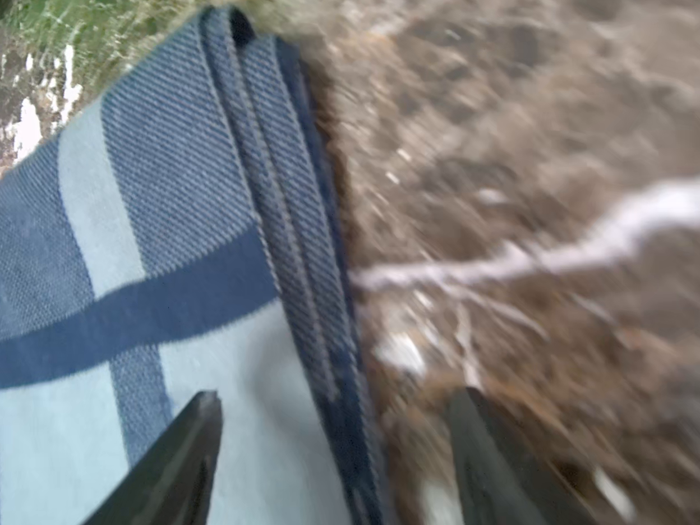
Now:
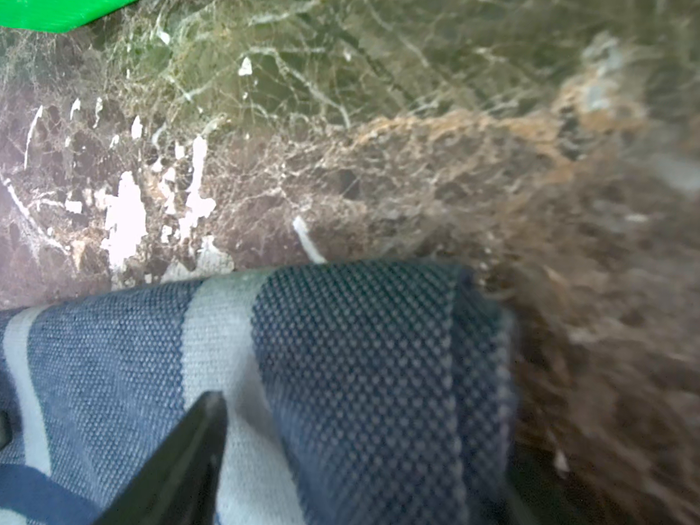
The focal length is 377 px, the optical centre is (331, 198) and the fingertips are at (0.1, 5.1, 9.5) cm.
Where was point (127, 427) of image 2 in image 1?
[28, 251]
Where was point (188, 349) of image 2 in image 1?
[62, 160]
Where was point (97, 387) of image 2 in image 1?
[5, 229]
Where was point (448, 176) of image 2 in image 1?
out of view
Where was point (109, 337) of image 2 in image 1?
[12, 185]
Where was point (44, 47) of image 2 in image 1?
out of view
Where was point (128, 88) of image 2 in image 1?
[21, 36]
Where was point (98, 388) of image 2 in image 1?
[6, 230]
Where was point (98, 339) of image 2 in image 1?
[5, 191]
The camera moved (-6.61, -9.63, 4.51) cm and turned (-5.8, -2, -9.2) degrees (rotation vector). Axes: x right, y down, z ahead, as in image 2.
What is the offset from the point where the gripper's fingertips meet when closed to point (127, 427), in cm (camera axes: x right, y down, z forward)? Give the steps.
Same point in image 1: (28, 251)
Lens distortion: small
Corrected for the turn = (28, 251) rotated by (5.8, 2, 9.2) degrees = (48, 165)
Disparity in y = 165 − 427 = -262 px
Pixels from centre = 165 − 198 = -33 px
Depth = (focal length × move down − pixels from centre × move ahead) / disparity = (377 × (-9.63) − (-33) × 4.51) / (-262) = (-3630.51 − (-148.83)) / (-262) = -3481.68 / (-262) = 13.3 cm
Right of the camera ≈ -7.2 cm
Down from the camera ≈ 7.5 cm
From the fingertips = (right, down, depth) − fingertips = (-7.2, 7.5, 13.3) − (0.1, 5.1, 9.5) = (-7.3, 2.4, 3.8) cm
Is that point where the fingertips would close? no
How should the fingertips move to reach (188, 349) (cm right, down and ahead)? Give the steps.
Same point in image 1: (62, 160)
Lens distortion: small
Corrected for the turn = (62, 160) rotated by (5.8, 2, 9.2) degrees = (88, 81)
Disparity in y = 81 − 349 = -268 px
Pixels from centre = 81 − 198 = -117 px
Depth = (focal length × move down − pixels from centre × move ahead) / disparity = (377 × (-9.63) − (-117) × 4.51) / (-268) = (-3630.51 − (-527.67)) / (-268) = -3102.84 / (-268) = 11.6 cm
Right of the camera ≈ -4.4 cm
Down from the camera ≈ 4.3 cm
From the fingertips = (right, down, depth) − fingertips = (-4.4, 4.3, 11.6) − (0.1, 5.1, 9.5) = (-4.5, -0.8, 2.1) cm
Is that point where the fingertips would close? no
